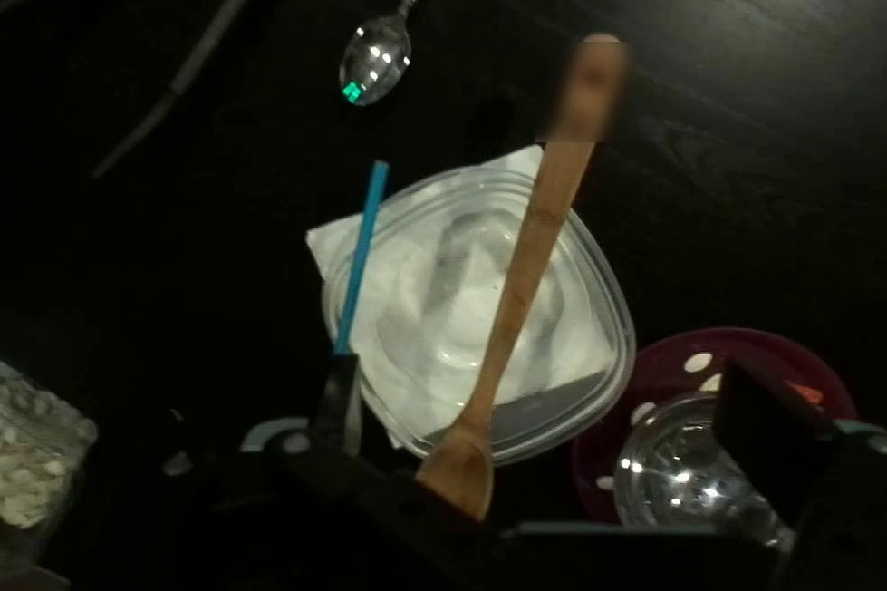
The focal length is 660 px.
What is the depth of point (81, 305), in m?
0.50
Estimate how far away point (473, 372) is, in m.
0.47
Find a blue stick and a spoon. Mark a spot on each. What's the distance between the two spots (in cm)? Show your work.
Blue stick: pixel (381, 165), depth: about 34.3 cm
Spoon: pixel (373, 65), depth: about 40.6 cm
Gap across the image: about 7.5 cm
Depth gap = 40.6 - 34.3 = 6.3 cm
Total distance = sqrt(gap across the image^2 + depth gap^2) = sqrt(7.5^2 + 6.3^2) = 9.8 cm
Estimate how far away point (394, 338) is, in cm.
46.9
